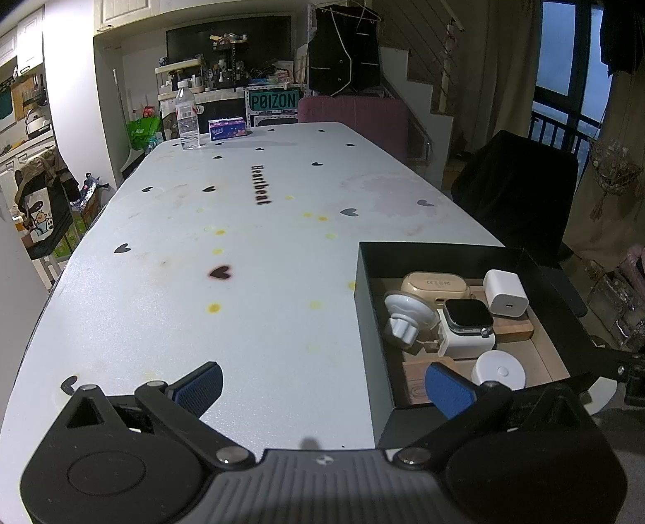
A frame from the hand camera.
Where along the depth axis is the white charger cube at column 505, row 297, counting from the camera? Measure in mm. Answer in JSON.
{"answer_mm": 265}
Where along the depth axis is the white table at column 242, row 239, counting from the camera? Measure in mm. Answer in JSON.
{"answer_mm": 422}
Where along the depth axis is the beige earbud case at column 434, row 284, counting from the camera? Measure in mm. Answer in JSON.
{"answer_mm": 287}
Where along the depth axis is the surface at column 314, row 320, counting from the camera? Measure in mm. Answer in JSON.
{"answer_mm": 303}
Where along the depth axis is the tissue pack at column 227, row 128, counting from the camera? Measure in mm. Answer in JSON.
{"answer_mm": 905}
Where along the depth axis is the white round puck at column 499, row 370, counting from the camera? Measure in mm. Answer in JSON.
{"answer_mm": 226}
